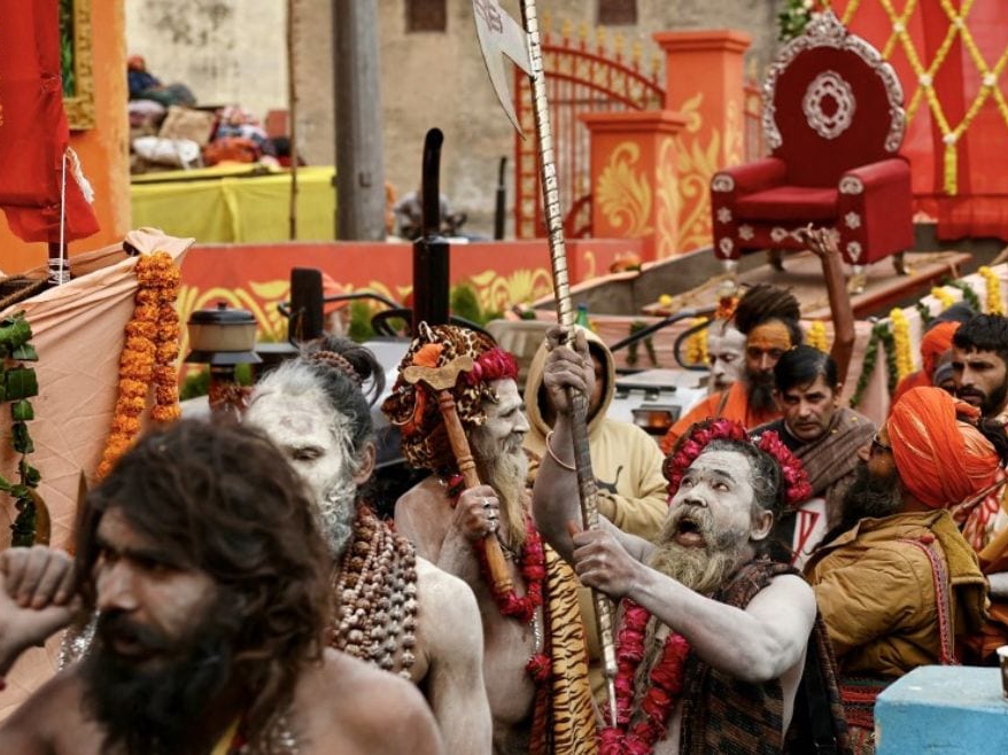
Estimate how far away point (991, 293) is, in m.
11.80
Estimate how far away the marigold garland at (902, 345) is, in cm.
1003.1
